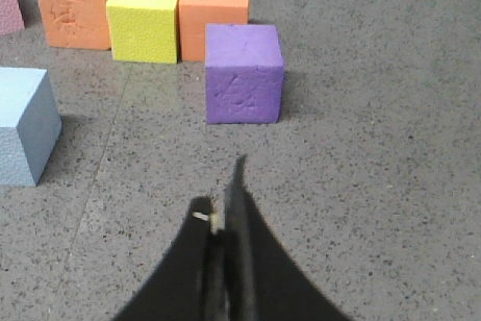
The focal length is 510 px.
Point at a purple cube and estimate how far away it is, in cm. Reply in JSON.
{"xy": [243, 53], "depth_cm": 38.7}
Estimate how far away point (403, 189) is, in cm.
36.3
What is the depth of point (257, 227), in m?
0.10
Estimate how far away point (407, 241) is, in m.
0.33
